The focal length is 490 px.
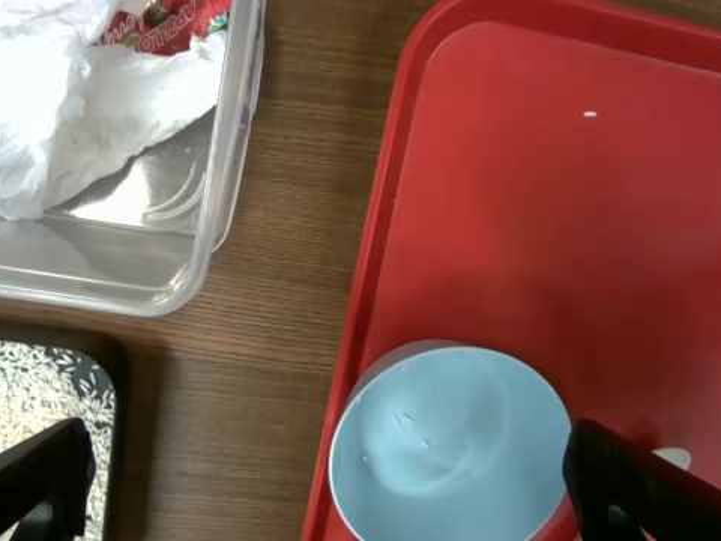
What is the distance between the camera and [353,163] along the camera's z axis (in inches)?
9.94

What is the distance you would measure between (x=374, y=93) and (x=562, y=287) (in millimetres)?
146

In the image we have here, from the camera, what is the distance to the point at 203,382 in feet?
0.872

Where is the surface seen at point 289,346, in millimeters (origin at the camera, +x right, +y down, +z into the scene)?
(-40, 42, 267)

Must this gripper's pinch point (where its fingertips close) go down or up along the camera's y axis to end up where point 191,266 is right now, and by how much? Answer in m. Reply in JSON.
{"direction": "up", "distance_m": 0.035}

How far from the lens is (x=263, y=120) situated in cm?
24.3

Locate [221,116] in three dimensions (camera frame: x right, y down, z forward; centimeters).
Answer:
(-4.3, -4.7, 14.8)

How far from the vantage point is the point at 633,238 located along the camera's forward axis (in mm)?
273

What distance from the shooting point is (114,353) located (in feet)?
0.838

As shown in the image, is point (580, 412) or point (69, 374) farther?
point (580, 412)

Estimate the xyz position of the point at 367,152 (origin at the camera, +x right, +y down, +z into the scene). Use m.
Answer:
(0.003, -0.061, 0.252)

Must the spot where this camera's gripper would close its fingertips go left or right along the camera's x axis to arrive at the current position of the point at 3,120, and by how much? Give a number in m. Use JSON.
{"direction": "left", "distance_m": 0.124}

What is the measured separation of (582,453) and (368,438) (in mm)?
195

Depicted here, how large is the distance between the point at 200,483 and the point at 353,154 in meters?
0.206

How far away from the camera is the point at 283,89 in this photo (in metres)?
0.241

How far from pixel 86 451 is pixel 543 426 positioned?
23.3 cm

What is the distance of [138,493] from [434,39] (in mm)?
294

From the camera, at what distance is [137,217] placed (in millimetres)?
239

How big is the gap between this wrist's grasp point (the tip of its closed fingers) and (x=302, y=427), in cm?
19.3

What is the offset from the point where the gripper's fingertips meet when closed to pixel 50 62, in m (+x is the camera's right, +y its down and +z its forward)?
(-0.103, -0.108, 0.070)

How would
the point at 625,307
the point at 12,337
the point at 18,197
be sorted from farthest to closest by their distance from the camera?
the point at 625,307
the point at 12,337
the point at 18,197

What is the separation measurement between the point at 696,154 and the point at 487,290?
13.2 centimetres

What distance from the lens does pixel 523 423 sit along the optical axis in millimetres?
274

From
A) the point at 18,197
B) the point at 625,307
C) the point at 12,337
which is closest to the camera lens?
the point at 18,197

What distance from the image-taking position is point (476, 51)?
0.245 m

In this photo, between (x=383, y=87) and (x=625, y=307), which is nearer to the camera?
(x=383, y=87)

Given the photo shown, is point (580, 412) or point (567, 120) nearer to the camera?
point (567, 120)
